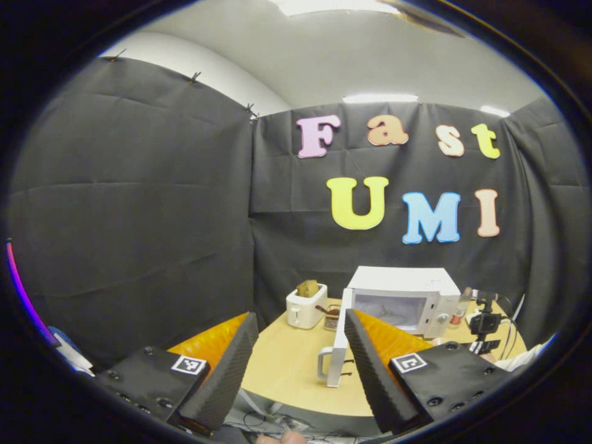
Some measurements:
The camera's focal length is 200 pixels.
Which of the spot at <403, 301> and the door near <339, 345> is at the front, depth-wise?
the door near <339, 345>

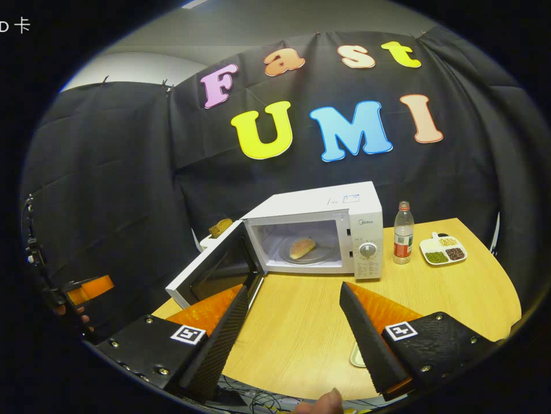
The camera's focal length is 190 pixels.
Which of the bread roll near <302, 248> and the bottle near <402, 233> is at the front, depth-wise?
the bottle

